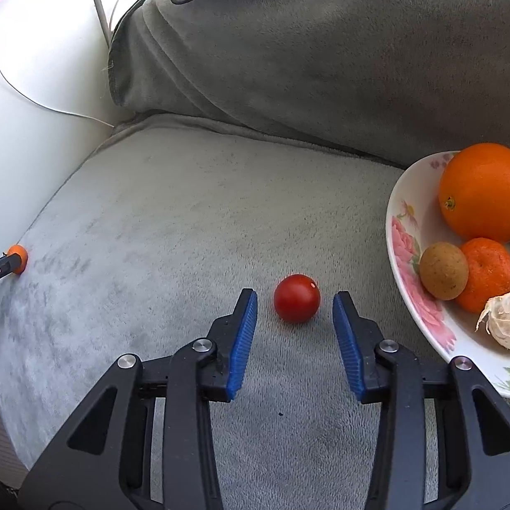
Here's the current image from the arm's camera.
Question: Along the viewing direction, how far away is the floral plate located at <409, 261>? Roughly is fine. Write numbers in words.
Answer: twelve centimetres

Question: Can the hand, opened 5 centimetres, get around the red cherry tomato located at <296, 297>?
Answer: yes

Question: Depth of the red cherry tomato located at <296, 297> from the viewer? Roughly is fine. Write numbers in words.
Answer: twelve centimetres

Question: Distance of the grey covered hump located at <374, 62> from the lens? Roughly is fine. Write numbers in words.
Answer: fourteen centimetres

